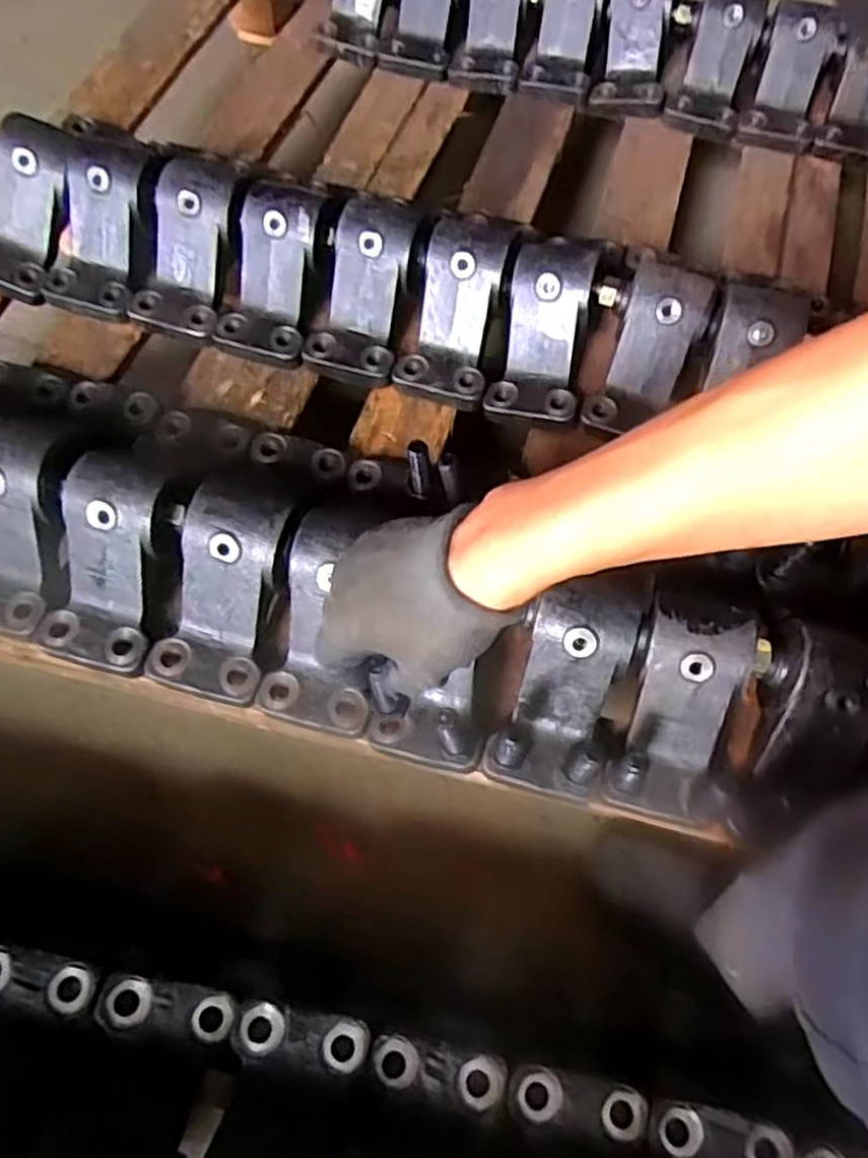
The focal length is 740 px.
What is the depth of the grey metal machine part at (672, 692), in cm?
50.9
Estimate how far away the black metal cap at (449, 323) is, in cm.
64.7
